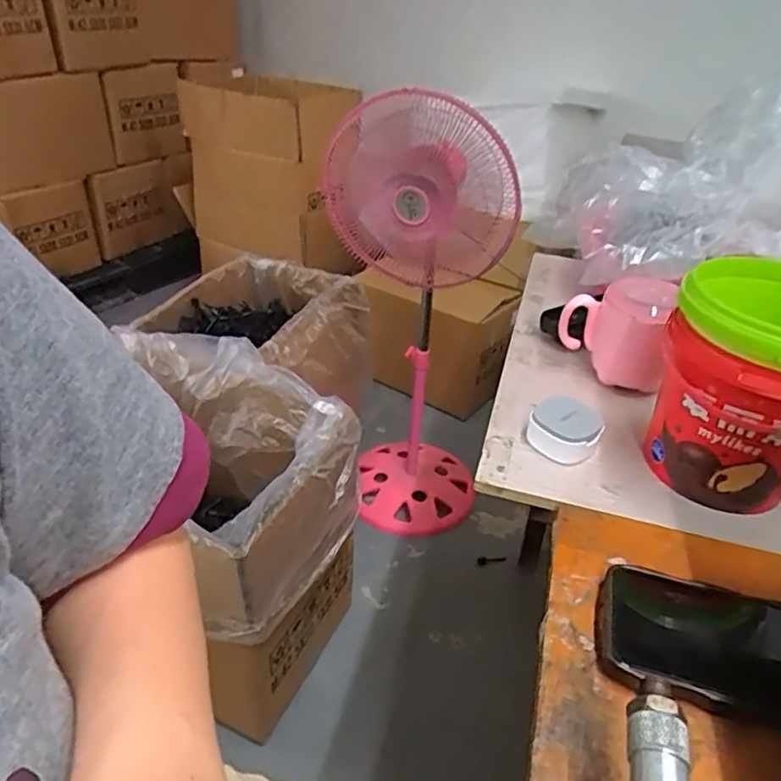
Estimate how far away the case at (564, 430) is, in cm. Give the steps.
Endpoints: (529, 414), (597, 445)
True span ≈ 6.1 cm
Span in pixels = sqrt((597 - 529)^2 + (445 - 414)^2) = 75 px
Focal length ≈ 630 px
Depth = focal length * true span / span in pixels = 630 * 6.1 / 75 = 51.2 cm
